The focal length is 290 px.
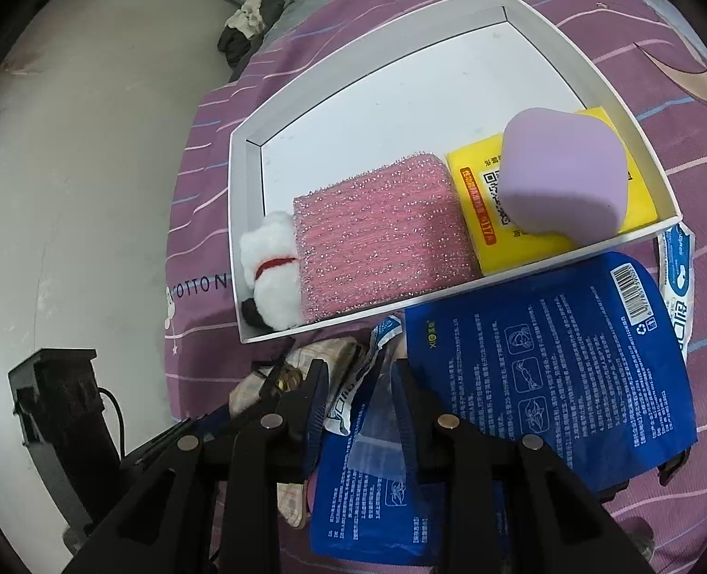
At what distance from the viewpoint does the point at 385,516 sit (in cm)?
8.6

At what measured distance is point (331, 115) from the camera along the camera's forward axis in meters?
0.20

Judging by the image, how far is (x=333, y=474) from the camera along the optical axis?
114 millimetres

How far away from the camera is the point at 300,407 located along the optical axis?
0.283ft

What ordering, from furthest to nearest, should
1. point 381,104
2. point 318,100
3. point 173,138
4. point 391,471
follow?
point 173,138
point 318,100
point 381,104
point 391,471

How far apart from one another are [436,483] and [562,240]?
104 mm

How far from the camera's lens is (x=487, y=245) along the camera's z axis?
116 mm

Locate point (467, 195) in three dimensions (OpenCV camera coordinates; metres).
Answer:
(0.054, -0.044, 0.123)

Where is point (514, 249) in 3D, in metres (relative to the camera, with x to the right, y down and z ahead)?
(0.070, -0.017, 0.109)

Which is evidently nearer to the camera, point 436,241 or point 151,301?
point 436,241

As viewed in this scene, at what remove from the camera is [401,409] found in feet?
0.30

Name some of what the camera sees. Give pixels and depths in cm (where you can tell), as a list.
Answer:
- blue plastic packet [366, 515]: 9.1 cm
- yellow pack [482, 201]: 11.9 cm
- lilac sponge [560, 173]: 8.4 cm
- glittery pink sponge [380, 252]: 14.2 cm
- red collar [276, 262]: 17.9 cm
- white-and-blue wrapper [676, 270]

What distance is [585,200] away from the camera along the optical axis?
79 millimetres

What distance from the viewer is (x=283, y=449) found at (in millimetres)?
71

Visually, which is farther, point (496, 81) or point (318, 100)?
point (318, 100)

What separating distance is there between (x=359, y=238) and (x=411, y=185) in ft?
0.13

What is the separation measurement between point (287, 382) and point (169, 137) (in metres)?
0.55

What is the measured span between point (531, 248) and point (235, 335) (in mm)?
214
